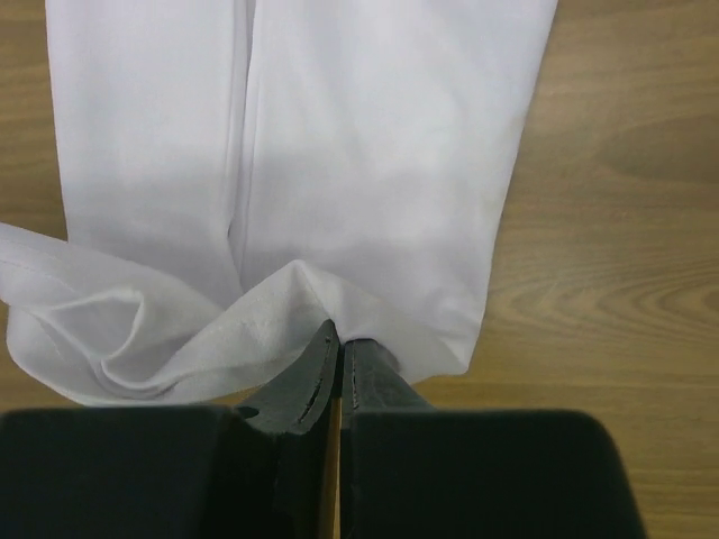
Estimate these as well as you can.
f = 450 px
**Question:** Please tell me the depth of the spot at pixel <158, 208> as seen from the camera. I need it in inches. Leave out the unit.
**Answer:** 8.7

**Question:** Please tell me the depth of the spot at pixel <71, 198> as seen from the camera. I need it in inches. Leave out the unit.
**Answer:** 8.8

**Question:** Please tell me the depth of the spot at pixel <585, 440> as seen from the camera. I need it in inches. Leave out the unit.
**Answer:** 1.3

